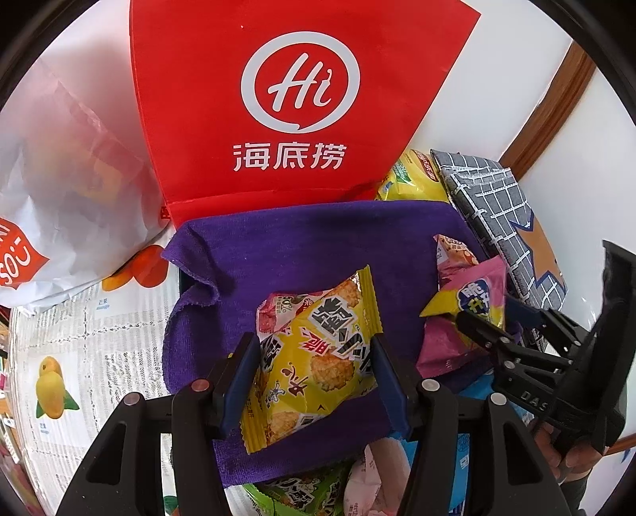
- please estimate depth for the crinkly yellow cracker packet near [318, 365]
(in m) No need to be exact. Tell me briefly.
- 0.10 m or so.
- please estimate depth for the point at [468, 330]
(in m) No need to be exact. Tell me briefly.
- 0.16 m or so.
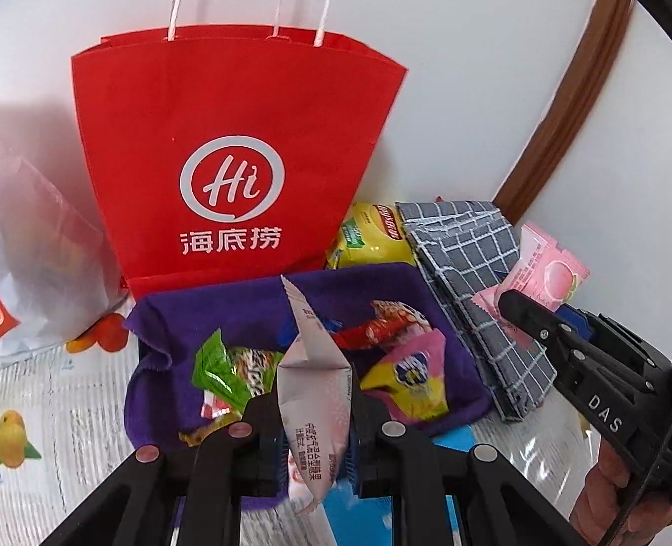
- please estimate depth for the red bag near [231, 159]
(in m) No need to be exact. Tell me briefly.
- 0.21 m or so.
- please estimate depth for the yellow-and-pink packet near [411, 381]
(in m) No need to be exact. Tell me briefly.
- 0.25 m or so.
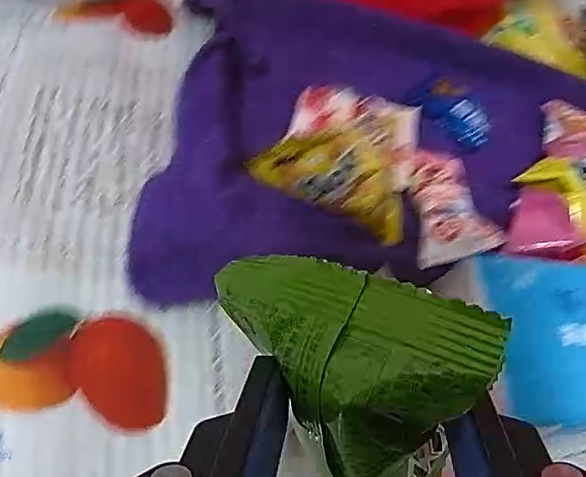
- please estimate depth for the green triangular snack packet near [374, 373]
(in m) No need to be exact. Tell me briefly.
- 0.10 m or so.
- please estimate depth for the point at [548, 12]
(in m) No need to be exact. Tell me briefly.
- 0.45 m or so.
